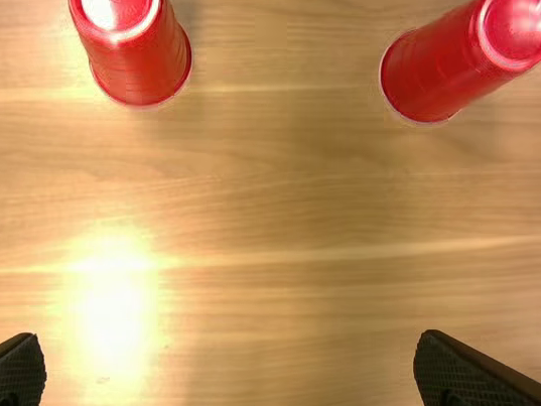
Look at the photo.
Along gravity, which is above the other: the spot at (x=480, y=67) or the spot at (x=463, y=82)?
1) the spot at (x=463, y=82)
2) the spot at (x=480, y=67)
2

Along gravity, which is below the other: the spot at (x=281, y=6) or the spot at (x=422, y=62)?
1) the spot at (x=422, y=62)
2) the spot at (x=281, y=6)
2

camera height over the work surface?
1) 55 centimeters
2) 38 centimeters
2

